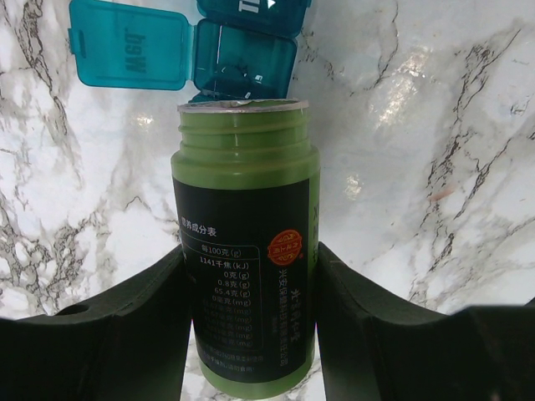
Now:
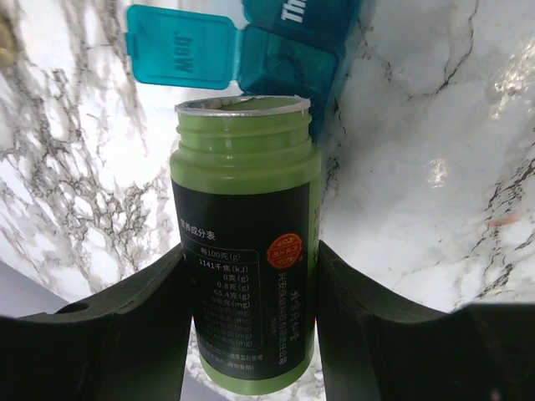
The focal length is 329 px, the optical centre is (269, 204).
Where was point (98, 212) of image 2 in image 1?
[17, 267]
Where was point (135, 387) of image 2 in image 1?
on the gripper
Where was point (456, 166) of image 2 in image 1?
[397, 151]
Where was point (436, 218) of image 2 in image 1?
[387, 202]
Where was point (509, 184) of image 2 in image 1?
[441, 160]
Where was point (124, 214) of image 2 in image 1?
[53, 262]
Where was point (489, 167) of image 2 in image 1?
[424, 148]
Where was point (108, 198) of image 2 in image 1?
[31, 247]
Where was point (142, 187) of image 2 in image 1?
[77, 226]
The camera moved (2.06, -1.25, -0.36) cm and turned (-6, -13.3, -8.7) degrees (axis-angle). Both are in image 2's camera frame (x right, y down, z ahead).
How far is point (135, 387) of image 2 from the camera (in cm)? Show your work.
In image 1: it moves with the camera, so can't triangulate
Depth by eye ≈ 7.8 cm
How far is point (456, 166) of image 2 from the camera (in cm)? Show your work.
In image 1: (397, 151)
Lens distortion: small
Corrected for the turn = (397, 151) rotated by (6, 13.3, 8.7) degrees = (510, 135)
Parallax in x = 510 - 456 = 54 px
Pixels from centre = 510 - 269 = 241 px
Depth = (focal length × move right - pixels from centre × move ahead) / parallax = (329 × 2.06 - 241 × (-0.36)) / 54 = (677.74 - (-86.76)) / 54 = 764.5 / 54 = 14.2 cm
